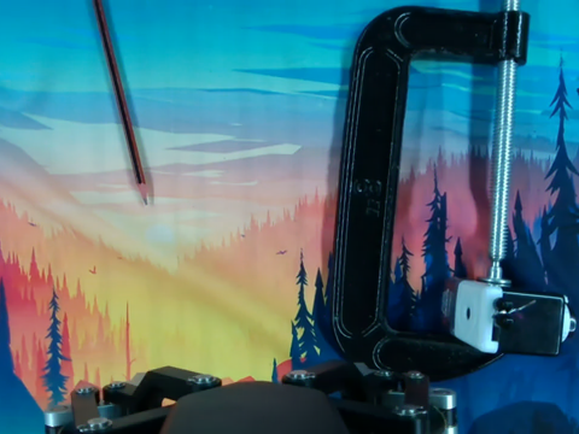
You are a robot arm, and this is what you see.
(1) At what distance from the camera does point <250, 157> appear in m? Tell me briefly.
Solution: 0.446 metres, roughly.
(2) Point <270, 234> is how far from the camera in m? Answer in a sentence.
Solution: The depth is 0.447 metres.
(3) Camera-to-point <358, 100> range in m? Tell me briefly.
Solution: Close to 0.443 metres.
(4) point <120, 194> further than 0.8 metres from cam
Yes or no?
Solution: No.
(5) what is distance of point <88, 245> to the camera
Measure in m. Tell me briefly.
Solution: 0.436 metres or so.
